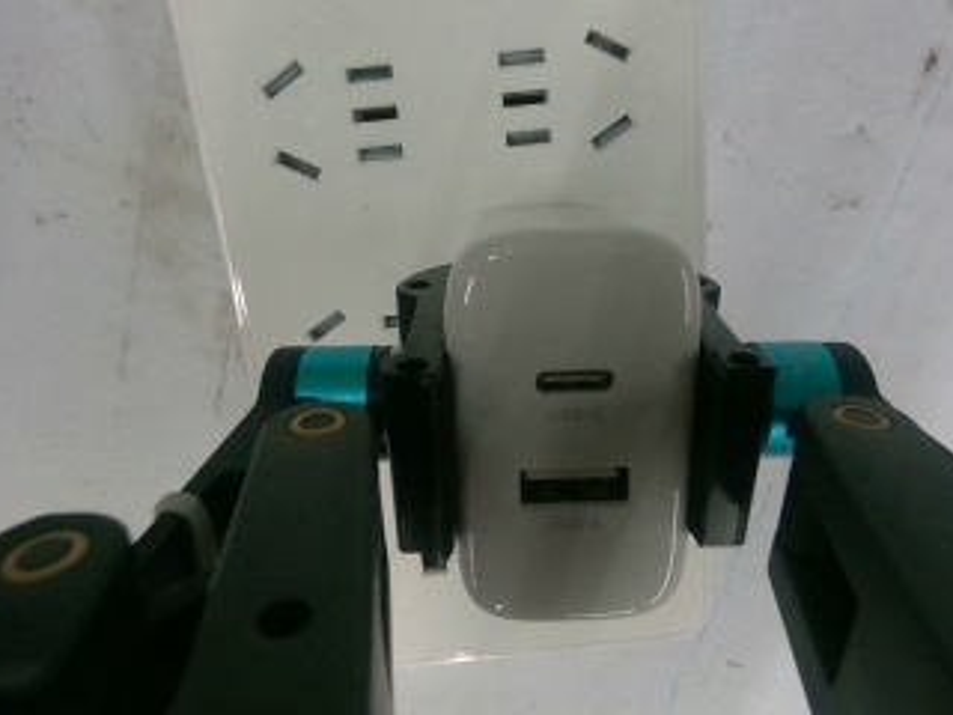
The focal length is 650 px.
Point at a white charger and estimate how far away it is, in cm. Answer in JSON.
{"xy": [573, 305], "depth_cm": 8.4}
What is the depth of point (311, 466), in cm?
6.7
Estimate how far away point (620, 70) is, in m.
0.107
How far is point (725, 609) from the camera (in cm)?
17.2
